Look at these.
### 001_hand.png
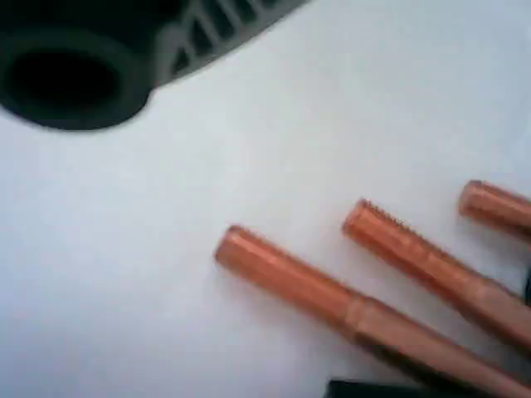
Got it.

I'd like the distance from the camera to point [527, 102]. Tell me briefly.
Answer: Somewhere near 162mm.
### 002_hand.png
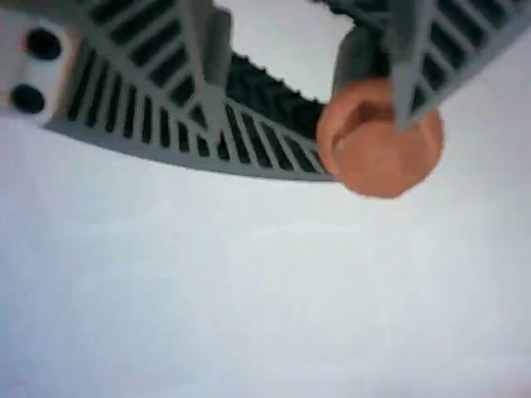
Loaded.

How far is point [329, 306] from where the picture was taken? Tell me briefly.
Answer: Around 251mm.
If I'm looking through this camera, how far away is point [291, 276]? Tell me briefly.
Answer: Roughly 247mm.
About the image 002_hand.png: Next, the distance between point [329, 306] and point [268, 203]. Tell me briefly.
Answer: About 79mm.
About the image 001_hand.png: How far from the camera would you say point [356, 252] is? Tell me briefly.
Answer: It's 193mm away.
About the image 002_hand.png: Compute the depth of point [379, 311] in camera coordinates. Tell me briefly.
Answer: Maybe 260mm.
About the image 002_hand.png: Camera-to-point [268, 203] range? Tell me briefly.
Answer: Estimated at 253mm.
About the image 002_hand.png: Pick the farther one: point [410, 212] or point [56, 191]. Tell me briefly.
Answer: Point [410, 212] is the more distant one.
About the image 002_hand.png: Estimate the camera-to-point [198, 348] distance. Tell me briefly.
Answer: The camera is 223mm from point [198, 348].
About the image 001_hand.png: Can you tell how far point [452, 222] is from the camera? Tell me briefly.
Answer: Somewhere near 185mm.
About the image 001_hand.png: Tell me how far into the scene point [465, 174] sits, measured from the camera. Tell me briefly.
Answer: Roughly 176mm.
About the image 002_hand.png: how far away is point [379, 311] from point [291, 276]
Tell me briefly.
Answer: I'd say 68mm.
